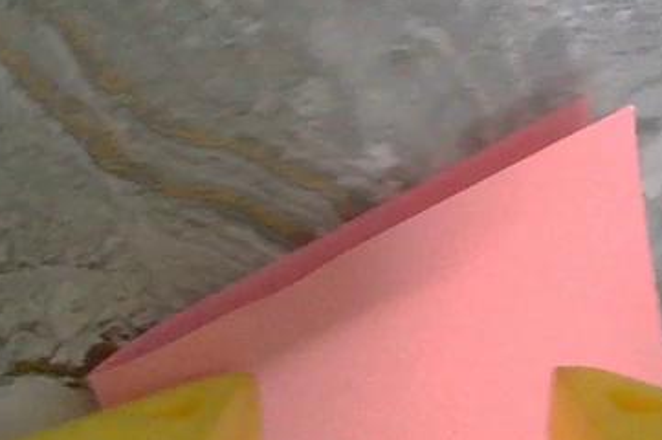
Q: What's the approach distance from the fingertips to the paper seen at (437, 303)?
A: About 2.7 centimeters.
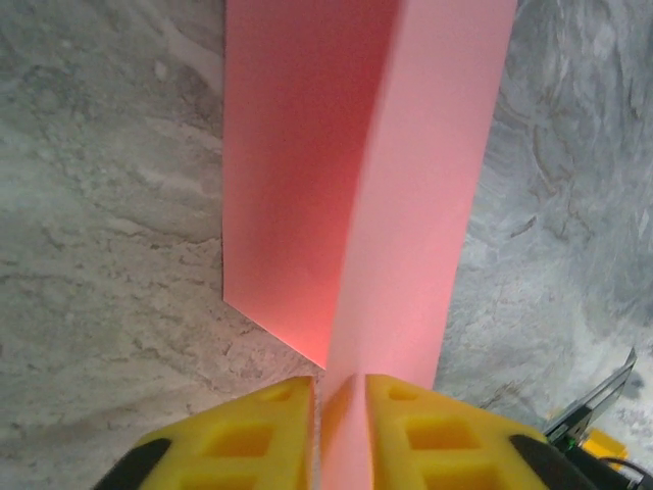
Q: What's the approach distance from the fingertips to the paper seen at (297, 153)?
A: About 1.1 centimeters.
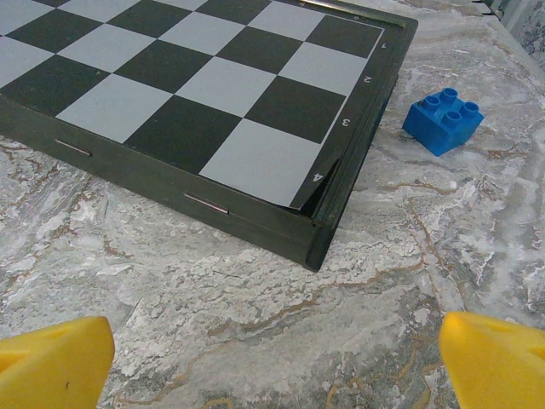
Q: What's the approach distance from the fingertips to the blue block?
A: About 13.2 centimeters.
